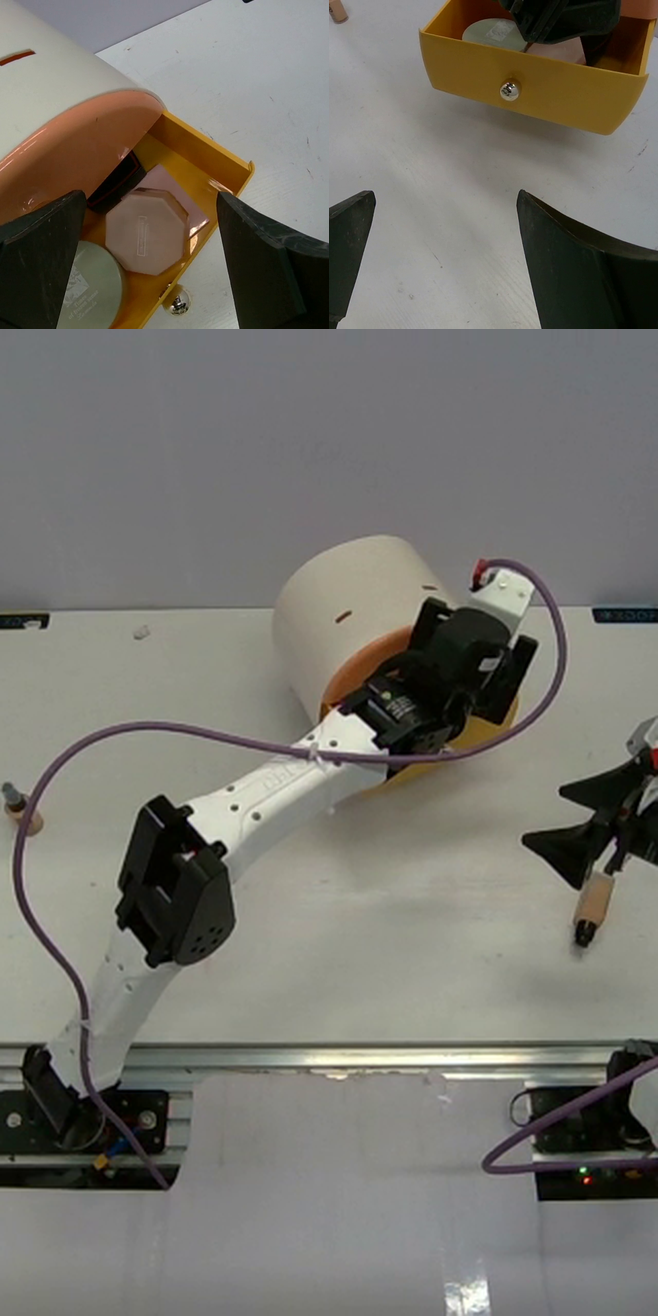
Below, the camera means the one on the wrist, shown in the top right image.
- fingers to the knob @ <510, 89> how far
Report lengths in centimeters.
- Roughly 17 centimeters
